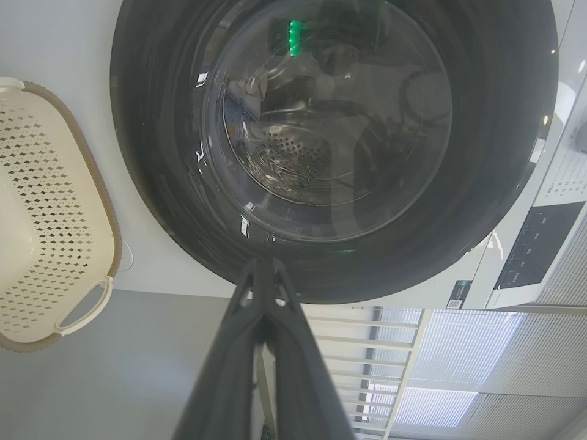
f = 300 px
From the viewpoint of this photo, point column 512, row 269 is 41.5 cm away.
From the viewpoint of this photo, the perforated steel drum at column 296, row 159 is 39.4 cm away.
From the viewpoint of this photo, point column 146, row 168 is 35.1 cm away.
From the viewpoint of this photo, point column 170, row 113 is 32.1 cm away.
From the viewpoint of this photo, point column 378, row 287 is 40.1 cm away.
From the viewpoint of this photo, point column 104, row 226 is 43.4 cm away.
